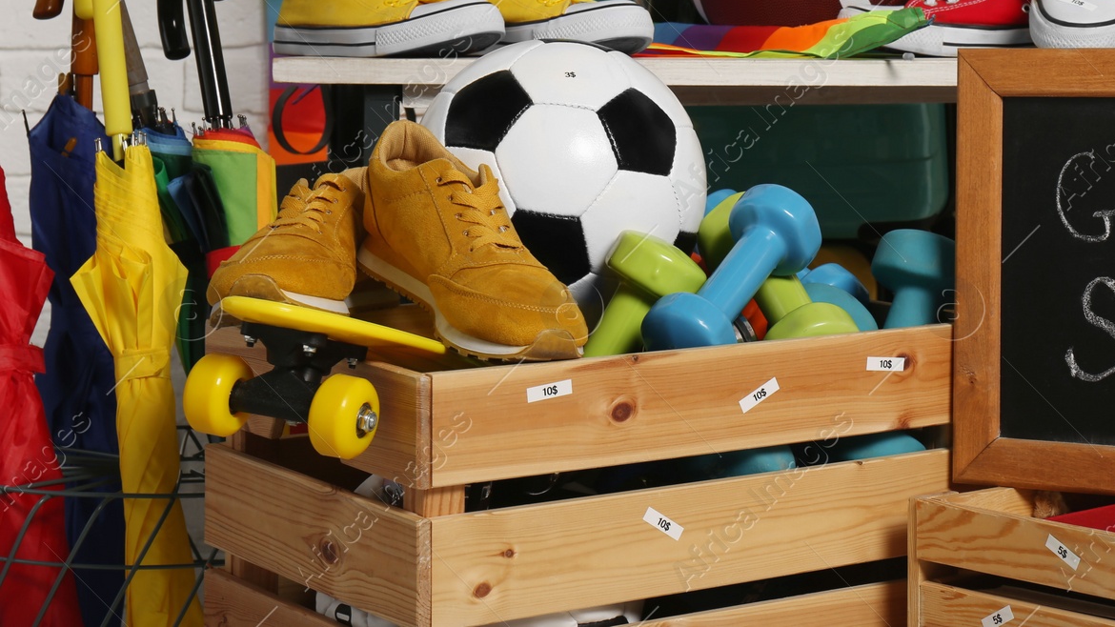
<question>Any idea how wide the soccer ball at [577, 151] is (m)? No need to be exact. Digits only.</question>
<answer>0.2</answer>
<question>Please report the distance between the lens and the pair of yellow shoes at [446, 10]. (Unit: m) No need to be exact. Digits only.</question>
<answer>1.7</answer>
